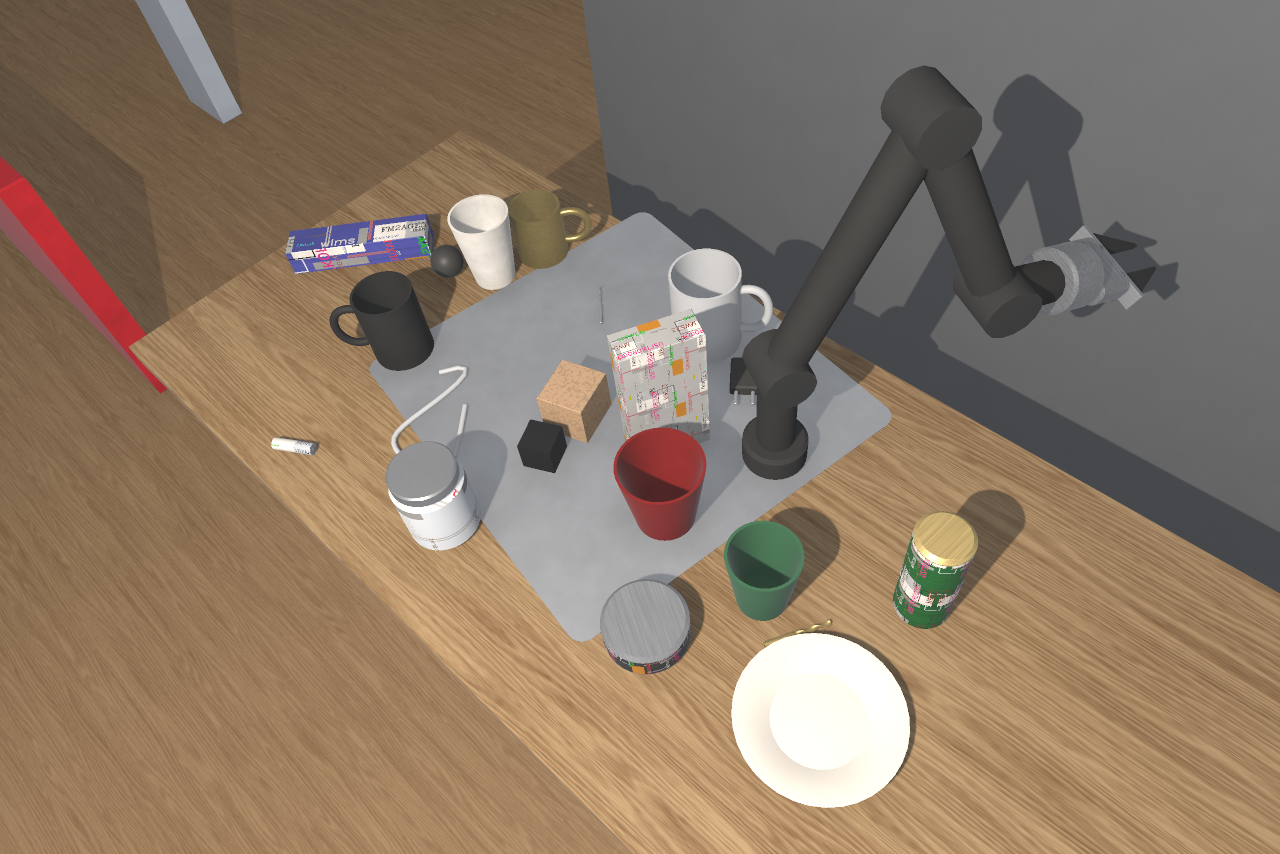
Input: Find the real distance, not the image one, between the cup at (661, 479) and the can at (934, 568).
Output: Around 30.5 centimetres.
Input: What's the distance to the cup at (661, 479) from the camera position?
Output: Around 95.5 centimetres.
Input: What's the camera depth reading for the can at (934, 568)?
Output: Around 75.8 centimetres.
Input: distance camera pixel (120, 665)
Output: Around 186.3 centimetres.
